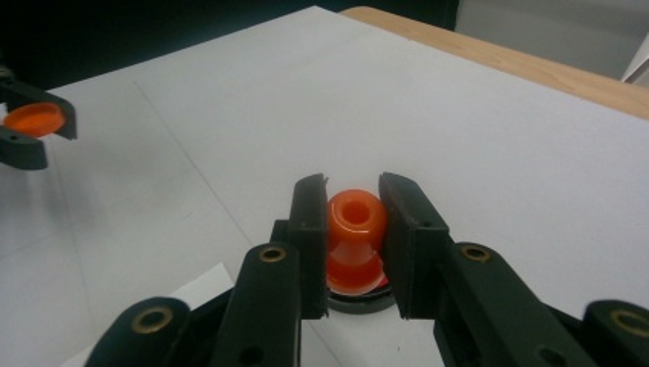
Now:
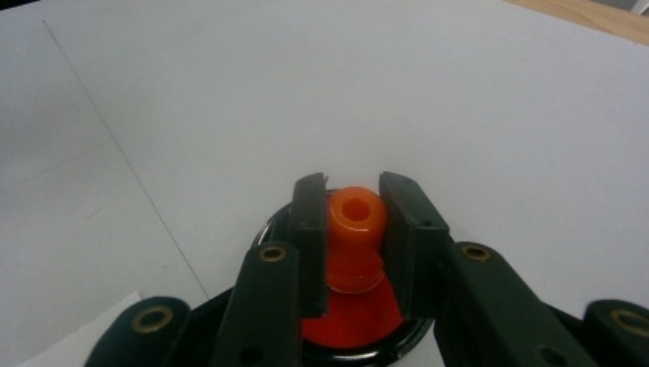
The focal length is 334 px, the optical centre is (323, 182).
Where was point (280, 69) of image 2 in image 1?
[312, 117]
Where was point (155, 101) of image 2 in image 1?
[222, 140]
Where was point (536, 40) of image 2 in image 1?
[507, 95]
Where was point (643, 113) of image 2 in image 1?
[580, 150]
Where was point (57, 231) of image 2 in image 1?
[164, 227]
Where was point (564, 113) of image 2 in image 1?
[521, 149]
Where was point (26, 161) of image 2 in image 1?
[137, 181]
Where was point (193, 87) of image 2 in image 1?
[249, 131]
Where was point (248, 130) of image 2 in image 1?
[290, 161]
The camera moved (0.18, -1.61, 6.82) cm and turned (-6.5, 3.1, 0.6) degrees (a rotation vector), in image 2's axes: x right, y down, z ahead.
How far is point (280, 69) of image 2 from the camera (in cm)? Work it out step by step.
Same point in image 1: (312, 117)
Lens distortion: small
Corrected for the turn = (312, 117) rotated by (6.5, -3.1, -0.6) degrees = (292, 77)
Shift in x = 292 - 280 = 12 px
Pixels from centre = 292 - 323 = -31 px
Depth = (focal length × move right - pixels from centre × move ahead) / shift = (334 × 0.18 - (-31) × 6.82) / 12 = (60.12 - (-211.42)) / 12 = 271.54 / 12 = 22.6 cm
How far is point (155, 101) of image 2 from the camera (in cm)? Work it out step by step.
Same point in image 1: (222, 140)
Lens distortion: small
Corrected for the turn = (222, 140) rotated by (6.5, -3.1, -0.6) degrees = (199, 101)
Shift in x = 199 - 155 = 44 px
Pixels from centre = 199 - 323 = -124 px
Depth = (focal length × move right - pixels from centre × move ahead) / shift = (334 × 0.18 - (-124) × 6.82) / 44 = (60.12 - (-845.68)) / 44 = 905.8 / 44 = 20.6 cm
